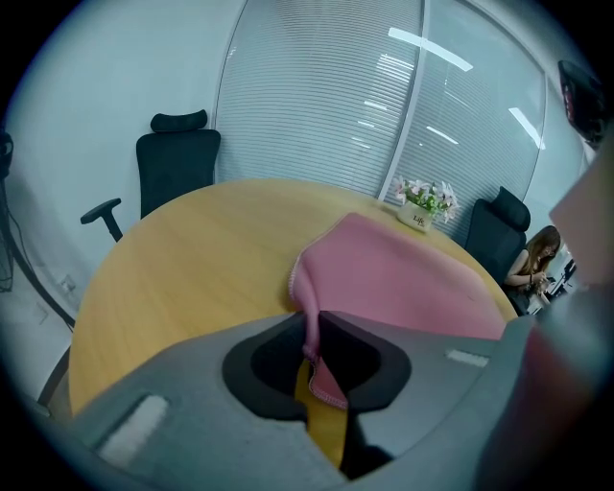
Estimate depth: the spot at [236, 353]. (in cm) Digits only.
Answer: 5.3
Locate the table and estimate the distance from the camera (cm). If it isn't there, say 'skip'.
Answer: [181, 269], 14.2 cm
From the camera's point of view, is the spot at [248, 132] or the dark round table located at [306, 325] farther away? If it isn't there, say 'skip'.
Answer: skip
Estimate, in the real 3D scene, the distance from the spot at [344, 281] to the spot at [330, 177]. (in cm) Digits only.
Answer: 72.1
